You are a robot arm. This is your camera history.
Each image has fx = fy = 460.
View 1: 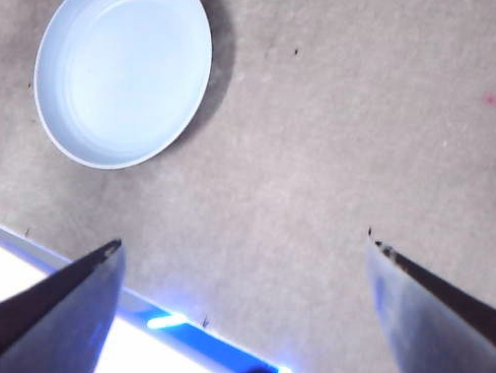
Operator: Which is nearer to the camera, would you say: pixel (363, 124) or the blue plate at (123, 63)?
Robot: pixel (363, 124)
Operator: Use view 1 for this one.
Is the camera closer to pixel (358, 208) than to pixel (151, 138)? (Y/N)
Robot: Y
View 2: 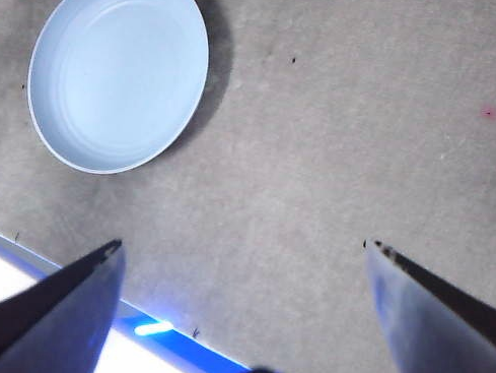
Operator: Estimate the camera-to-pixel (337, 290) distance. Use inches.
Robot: 14.3
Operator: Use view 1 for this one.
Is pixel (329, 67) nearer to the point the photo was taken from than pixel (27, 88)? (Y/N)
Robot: Y
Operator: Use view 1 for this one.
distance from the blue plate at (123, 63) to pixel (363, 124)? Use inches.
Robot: 9.7
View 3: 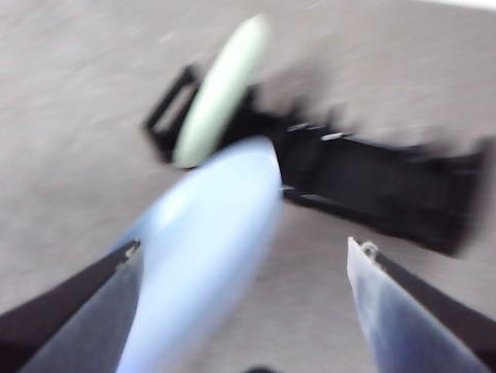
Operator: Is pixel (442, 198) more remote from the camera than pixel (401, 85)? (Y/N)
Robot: N
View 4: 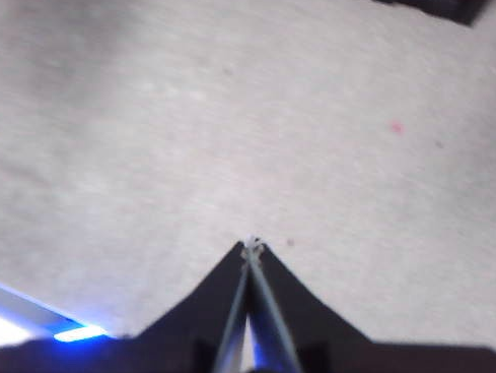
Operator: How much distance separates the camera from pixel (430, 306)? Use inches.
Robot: 14.5
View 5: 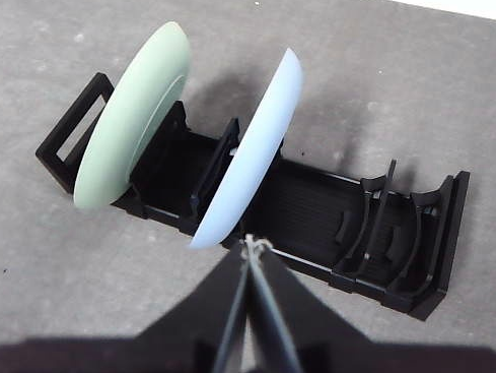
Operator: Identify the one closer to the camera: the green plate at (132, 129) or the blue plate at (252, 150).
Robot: blue plate
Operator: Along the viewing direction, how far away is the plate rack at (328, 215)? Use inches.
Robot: 18.6
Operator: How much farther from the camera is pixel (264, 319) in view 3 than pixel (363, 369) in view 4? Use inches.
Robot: 17.7
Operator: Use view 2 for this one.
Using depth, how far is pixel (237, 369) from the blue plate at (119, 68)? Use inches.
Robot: 11.8
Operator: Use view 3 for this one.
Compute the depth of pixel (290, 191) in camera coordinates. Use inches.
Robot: 22.0
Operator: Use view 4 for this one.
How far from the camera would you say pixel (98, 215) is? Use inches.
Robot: 16.6
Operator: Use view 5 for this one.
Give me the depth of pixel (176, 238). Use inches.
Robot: 19.1
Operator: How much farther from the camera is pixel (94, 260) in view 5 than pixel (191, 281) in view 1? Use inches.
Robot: 2.6
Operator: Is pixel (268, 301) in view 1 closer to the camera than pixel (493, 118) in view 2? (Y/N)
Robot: N
